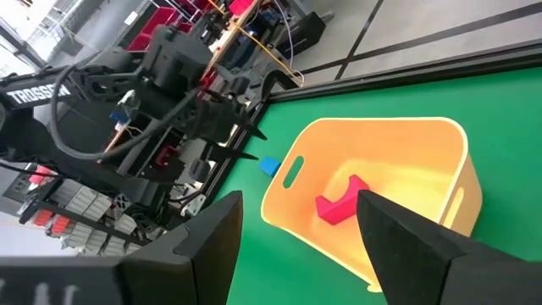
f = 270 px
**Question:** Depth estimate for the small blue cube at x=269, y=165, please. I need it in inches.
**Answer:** 19.8

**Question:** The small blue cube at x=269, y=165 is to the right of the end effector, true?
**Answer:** no

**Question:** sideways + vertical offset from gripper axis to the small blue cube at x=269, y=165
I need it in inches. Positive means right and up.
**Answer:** -0.6, -5.6

